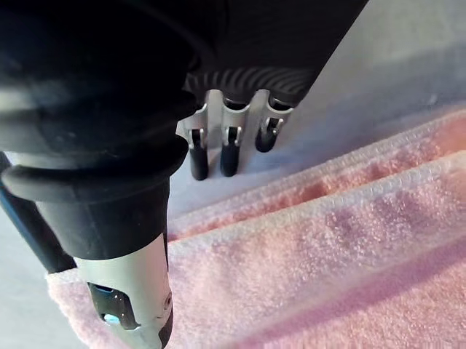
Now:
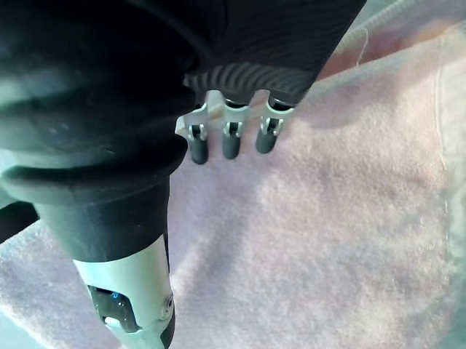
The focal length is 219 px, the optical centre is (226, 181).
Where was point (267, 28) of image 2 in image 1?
on the gripper
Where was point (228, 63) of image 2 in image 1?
on the gripper
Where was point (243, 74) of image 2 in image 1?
on the gripper
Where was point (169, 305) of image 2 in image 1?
on the gripper
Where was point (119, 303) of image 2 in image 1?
on the gripper
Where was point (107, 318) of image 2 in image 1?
on the gripper
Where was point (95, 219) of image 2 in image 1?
on the gripper
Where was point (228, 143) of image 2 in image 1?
moved
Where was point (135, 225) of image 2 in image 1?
on the gripper
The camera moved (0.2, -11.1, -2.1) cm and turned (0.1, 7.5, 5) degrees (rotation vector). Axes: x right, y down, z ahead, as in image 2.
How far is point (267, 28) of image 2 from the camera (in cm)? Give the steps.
Match in image 1: it moves with the camera, so can't triangulate
Depth ≈ 5.7 cm
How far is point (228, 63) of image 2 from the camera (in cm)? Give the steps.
Match in image 1: it moves with the camera, so can't triangulate
Depth ≈ 6.6 cm
